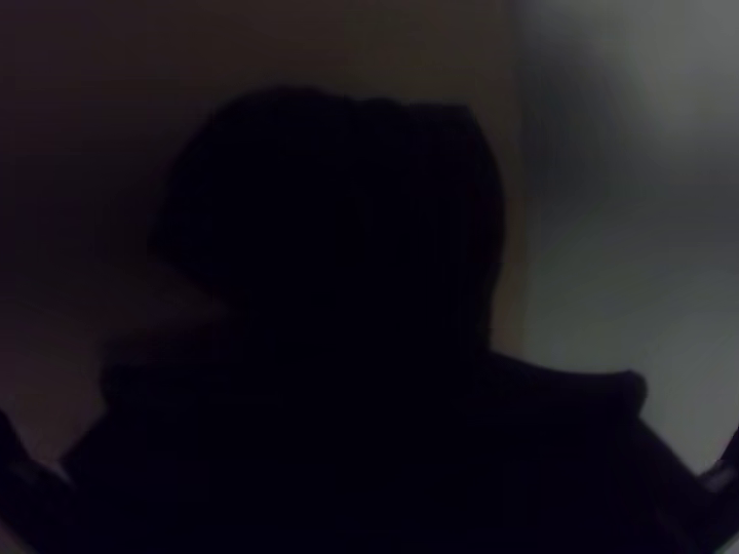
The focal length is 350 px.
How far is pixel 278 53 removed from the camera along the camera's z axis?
12.0cm

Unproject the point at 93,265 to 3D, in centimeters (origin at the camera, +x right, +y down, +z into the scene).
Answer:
(-8.1, -0.1, 8.0)

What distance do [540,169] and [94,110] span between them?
0.537 metres

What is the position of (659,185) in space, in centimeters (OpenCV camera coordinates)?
(40.6, -11.4, 35.6)

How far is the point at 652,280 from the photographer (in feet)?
1.253

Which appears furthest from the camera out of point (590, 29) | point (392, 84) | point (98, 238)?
point (590, 29)

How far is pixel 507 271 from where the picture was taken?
348mm

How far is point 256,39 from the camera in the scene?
11.1 cm

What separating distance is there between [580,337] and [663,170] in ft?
0.910

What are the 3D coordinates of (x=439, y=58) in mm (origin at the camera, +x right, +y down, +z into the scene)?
(52, -158, 219)

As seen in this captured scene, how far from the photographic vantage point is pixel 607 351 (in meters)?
0.437

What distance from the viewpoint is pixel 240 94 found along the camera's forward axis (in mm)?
100

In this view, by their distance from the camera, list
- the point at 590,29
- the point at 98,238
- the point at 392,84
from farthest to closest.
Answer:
the point at 590,29 > the point at 392,84 > the point at 98,238

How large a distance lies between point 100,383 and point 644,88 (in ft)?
2.024

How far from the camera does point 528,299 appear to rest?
1.681 ft

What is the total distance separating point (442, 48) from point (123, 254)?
250mm

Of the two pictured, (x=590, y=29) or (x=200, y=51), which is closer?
(x=200, y=51)

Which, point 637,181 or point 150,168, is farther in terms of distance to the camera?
point 637,181

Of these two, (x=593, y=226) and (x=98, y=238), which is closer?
(x=98, y=238)

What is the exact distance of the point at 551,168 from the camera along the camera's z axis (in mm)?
459

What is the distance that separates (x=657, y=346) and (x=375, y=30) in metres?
0.534

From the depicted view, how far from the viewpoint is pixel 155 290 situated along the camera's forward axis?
9.7 centimetres
